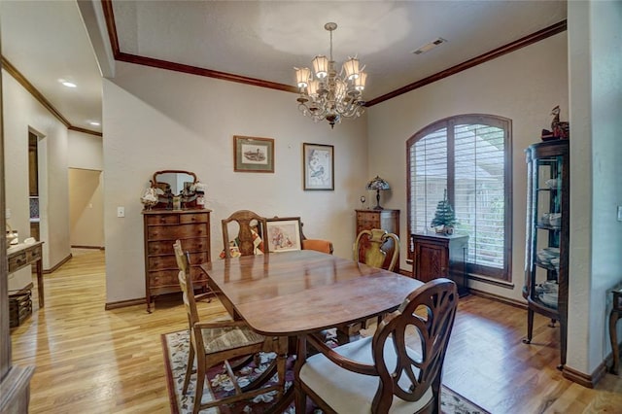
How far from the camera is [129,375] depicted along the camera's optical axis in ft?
7.46

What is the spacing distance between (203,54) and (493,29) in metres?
3.24

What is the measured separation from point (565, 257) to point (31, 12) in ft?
16.6

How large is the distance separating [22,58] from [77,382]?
3.93 meters

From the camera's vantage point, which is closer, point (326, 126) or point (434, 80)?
point (434, 80)

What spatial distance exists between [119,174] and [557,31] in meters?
5.11

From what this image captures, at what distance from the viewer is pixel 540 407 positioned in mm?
1903

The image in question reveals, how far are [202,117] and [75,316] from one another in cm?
282

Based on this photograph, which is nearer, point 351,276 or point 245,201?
point 351,276

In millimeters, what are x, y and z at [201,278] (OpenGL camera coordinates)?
(-1349, -881, -3717)

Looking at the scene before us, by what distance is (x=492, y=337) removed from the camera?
2832 millimetres

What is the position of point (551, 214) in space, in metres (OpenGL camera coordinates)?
(2.11, -0.06, -2.65)

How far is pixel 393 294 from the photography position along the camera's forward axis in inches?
67.8

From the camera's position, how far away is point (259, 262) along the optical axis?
2576mm

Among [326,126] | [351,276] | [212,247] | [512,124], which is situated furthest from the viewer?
[326,126]

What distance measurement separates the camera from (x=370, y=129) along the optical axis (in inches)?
216

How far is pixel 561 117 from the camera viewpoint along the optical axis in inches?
123

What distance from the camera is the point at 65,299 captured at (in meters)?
3.95

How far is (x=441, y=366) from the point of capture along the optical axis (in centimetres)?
133

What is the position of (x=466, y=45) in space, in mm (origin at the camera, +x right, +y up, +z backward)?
(1797, 1864, -3471)

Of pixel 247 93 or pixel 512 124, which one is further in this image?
pixel 247 93

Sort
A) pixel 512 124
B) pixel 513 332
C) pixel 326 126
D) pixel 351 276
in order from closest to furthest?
pixel 351 276
pixel 513 332
pixel 512 124
pixel 326 126

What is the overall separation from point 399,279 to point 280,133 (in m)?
3.30
